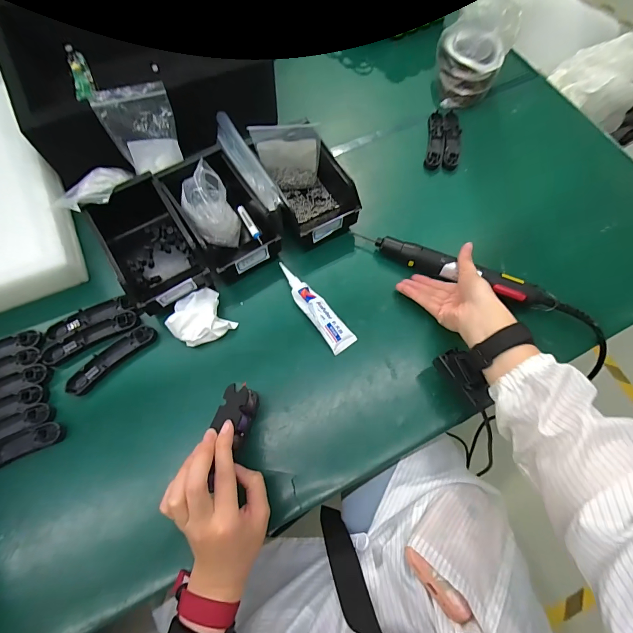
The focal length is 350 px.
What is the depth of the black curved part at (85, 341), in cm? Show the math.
Edge pixels: (42, 361), (137, 314)
Physical span parallel to the image plane ≈ 14.2 cm
Span in pixels = sqrt((137 - 42)^2 + (361 - 314)^2) = 106 px
Depth = focal length * physical span / span in pixels = 350 * 14.2 / 106 = 46.9 cm
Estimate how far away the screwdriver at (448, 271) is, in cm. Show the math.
Edge pixels: (354, 234), (558, 302)
Physical span parallel to the image plane ≈ 31.3 cm
Span in pixels = sqrt((558 - 354)^2 + (302 - 234)^2) = 215 px
Depth = focal length * physical span / span in pixels = 350 * 31.3 / 215 = 51.0 cm
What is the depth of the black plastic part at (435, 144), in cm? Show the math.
Edge pixels: (437, 110), (431, 171)
Physical span parallel to the image plane ≈ 10.8 cm
Span in pixels = sqrt((437 - 431)^2 + (171 - 110)^2) = 61 px
Depth = focal length * physical span / span in pixels = 350 * 10.8 / 61 = 62.0 cm
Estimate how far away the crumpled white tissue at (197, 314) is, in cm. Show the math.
Edge pixels: (164, 325), (218, 293)
Physical span parallel to the image plane ≈ 8.6 cm
Span in pixels = sqrt((218 - 164)^2 + (325 - 293)^2) = 63 px
Depth = focal length * physical span / span in pixels = 350 * 8.6 / 63 = 47.8 cm
